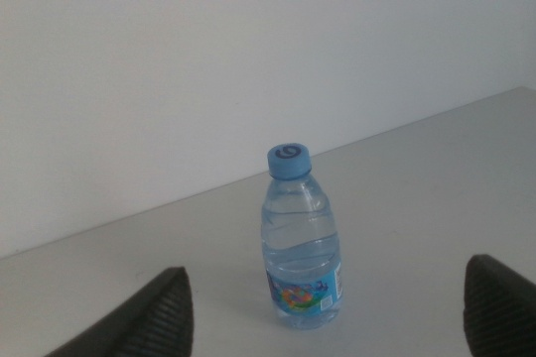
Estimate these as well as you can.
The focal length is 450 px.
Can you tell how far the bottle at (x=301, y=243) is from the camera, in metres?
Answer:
Around 0.35 metres.
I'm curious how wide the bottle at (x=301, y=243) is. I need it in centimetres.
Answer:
Around 6 centimetres.
